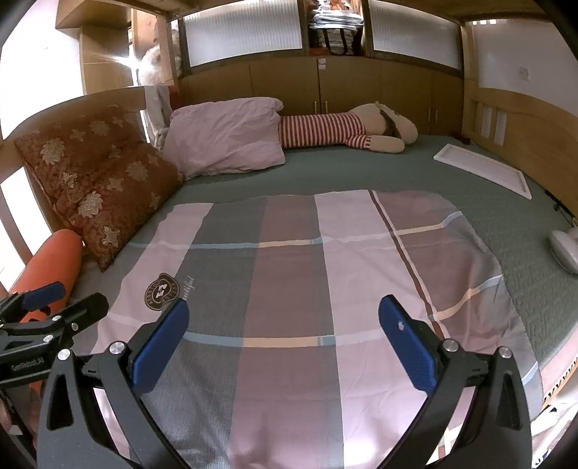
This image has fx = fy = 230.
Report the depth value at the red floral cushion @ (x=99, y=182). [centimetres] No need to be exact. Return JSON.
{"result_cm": 42}

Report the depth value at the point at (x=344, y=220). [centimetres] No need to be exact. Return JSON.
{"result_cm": 49}

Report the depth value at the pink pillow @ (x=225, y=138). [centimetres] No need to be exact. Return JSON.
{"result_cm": 79}

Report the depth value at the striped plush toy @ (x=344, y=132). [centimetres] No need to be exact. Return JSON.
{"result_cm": 92}

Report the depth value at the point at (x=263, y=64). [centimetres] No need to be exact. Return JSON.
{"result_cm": 103}

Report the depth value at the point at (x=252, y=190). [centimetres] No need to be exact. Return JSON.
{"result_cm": 65}

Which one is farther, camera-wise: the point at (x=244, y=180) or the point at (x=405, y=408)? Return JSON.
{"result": "point at (x=244, y=180)"}

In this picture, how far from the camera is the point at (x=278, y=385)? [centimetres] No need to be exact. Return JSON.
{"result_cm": 23}

